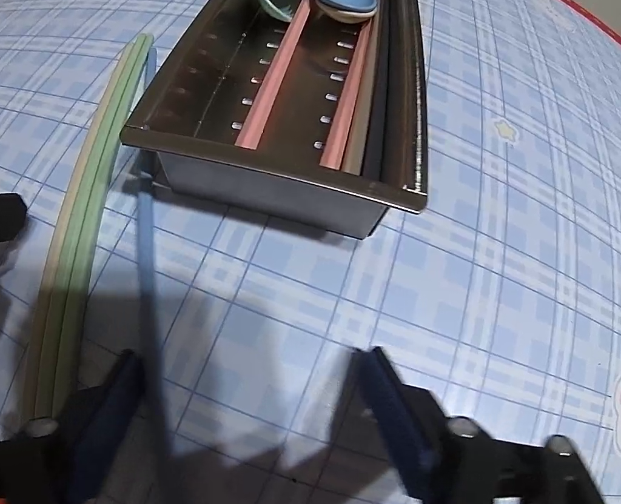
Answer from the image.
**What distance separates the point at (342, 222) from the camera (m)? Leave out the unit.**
0.133

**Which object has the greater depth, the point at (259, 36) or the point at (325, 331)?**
point at (259, 36)

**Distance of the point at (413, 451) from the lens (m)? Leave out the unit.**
0.075

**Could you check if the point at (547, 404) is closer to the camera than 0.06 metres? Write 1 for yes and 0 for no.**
0

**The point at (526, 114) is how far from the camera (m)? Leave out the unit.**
0.194

